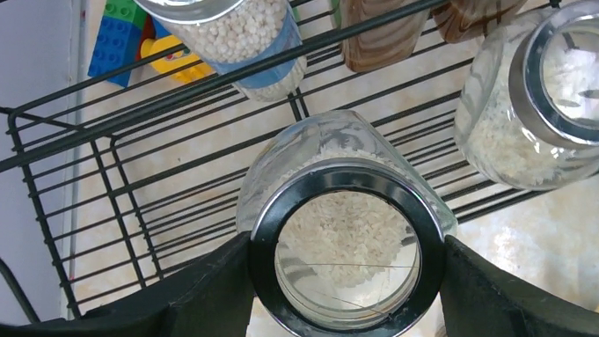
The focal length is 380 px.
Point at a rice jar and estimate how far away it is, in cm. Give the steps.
Position in the image: (348, 221)
Edges: (264, 306), (411, 166)
Size in the image = sqrt((411 - 264)^2 + (306 - 166)^2) = 203 px
Actual size ≈ 6.9 cm
Depth = focal length * actual size / size in the image = 380 * 6.9 / 203 = 12.9 cm
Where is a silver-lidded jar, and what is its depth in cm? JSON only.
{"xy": [568, 81], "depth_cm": 17.9}
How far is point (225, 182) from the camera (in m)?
0.42
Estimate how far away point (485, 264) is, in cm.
11.0
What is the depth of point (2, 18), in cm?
38.8
